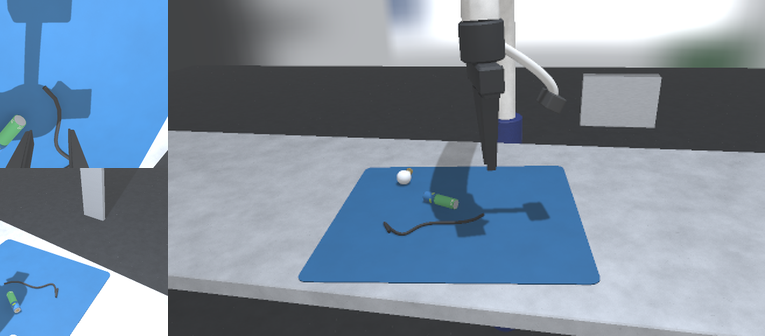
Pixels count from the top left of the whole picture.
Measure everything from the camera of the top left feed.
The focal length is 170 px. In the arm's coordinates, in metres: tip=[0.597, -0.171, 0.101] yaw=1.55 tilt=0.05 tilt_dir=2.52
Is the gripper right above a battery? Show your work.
Battery: pixel (7, 135)
Where the gripper would land: (52, 78)
Gap right in the image ≈ -0.060 m
Gap up in the image ≈ -0.069 m
Image right, in the arm's axes = (cos(yaw), sin(yaw)) = (cos(1.55), sin(1.55)) = (0.021, 1.000)
Image up, in the arm's axes = (-sin(yaw), cos(yaw)) = (-1.000, 0.021)
Move = gap right × image right + gap up × image up = -0.060 × (0.021, 1.000) + (-0.069) × (-1.000, 0.021) = (0.068, -0.061) m
Target = tip + move = (0.597, -0.171) + (0.068, -0.061) = (0.665, -0.232) m
Distance to move = √(0.068² + (-0.061)²) = 0.091 m
Lined up (within 0.02 m)? 0.091 ≥ 0.02, so no
